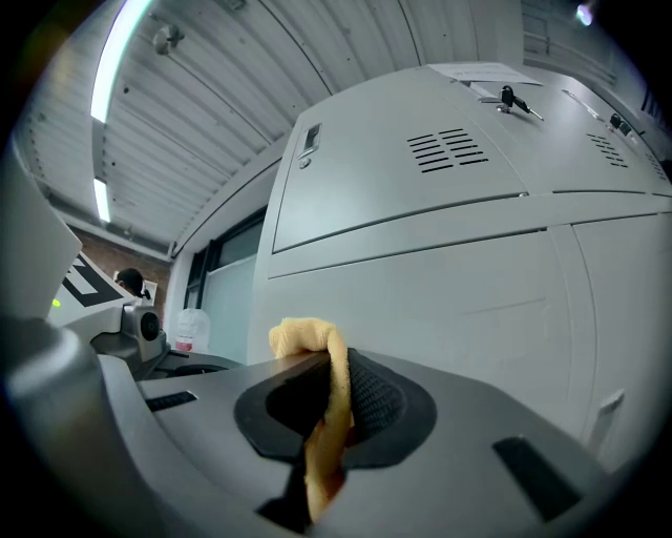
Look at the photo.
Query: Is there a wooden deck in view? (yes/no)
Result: no
